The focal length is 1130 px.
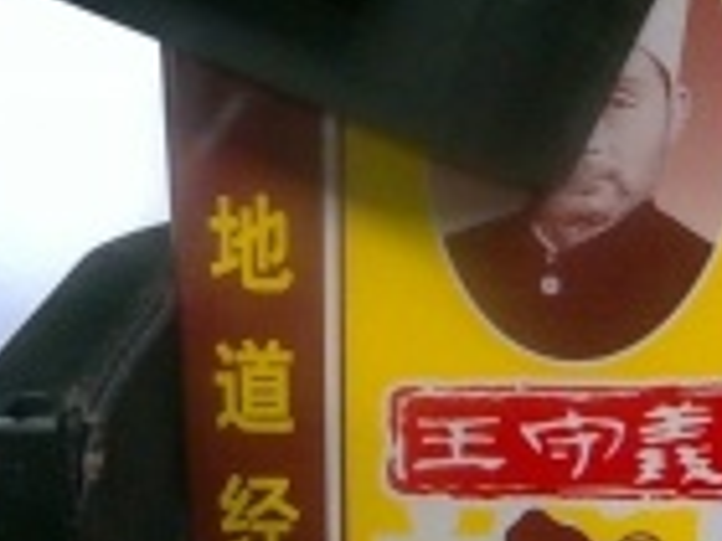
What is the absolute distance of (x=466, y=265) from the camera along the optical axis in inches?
3.01

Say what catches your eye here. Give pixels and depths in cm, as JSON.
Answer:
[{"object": "box", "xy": [611, 358], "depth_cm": 7.7}]

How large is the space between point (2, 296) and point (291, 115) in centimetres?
28.3

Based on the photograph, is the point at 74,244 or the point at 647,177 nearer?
the point at 647,177

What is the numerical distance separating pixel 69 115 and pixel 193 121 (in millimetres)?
362

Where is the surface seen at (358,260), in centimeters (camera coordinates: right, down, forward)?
(0.0, -0.1, 7.7)

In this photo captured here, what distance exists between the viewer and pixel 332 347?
0.256 ft

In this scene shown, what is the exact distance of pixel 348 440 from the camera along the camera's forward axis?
0.080 meters

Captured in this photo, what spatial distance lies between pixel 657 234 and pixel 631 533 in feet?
0.072

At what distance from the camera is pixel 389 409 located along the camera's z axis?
79mm

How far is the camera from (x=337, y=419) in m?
0.079

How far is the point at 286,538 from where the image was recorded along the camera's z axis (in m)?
0.081

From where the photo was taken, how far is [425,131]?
72mm

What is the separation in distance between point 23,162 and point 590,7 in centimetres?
35.3

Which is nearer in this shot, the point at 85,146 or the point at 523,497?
the point at 523,497

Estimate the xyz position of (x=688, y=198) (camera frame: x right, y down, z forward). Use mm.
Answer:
(23, -5, 76)

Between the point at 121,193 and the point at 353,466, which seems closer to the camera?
the point at 353,466

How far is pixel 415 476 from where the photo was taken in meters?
0.080
